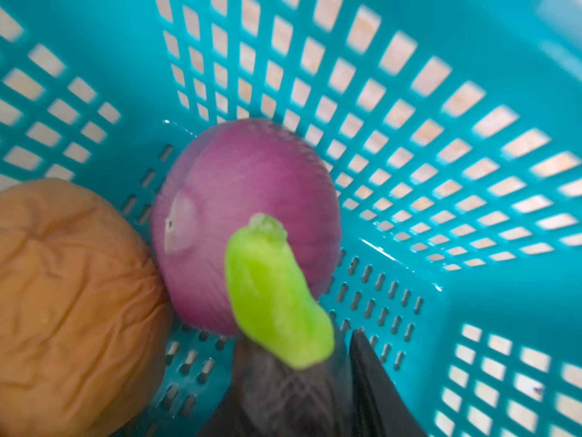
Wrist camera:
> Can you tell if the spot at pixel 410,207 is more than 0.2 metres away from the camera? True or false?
false
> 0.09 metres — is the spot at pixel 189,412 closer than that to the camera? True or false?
false
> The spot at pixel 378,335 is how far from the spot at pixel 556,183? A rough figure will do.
Roughly 0.10 metres in a straight line.
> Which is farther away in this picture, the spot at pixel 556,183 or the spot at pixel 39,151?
The spot at pixel 39,151 is farther.
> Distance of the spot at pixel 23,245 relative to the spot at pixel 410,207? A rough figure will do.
It comes to 0.13 metres.
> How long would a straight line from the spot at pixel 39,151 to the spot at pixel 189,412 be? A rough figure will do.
roughly 0.12 metres
